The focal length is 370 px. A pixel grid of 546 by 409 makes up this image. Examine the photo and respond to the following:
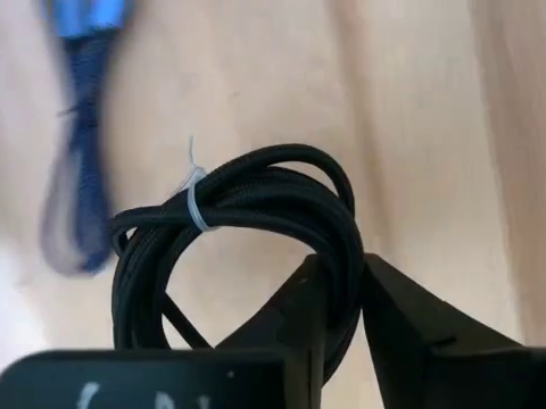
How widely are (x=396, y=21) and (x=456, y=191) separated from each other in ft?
0.244

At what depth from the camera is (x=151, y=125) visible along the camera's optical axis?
0.183 metres

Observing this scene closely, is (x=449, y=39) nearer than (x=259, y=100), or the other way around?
(x=449, y=39)

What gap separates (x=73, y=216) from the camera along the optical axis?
207 mm

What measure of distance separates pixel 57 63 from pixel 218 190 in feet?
0.465

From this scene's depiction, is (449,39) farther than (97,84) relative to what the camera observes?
No

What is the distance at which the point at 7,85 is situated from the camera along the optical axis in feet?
0.657

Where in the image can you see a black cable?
[240,222]

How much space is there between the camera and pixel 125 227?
0.109 m

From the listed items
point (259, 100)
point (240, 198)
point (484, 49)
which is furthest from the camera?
point (259, 100)

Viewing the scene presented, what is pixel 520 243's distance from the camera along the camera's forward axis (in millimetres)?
148

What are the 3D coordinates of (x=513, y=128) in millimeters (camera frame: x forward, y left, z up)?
(139, -97, 31)

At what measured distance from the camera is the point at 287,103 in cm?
16.3

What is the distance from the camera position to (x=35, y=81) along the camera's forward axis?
195mm

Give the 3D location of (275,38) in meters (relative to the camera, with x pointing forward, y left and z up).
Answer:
(0.158, -0.002, 0.071)

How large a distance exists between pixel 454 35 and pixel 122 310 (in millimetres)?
152

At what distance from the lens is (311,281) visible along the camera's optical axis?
0.082 metres
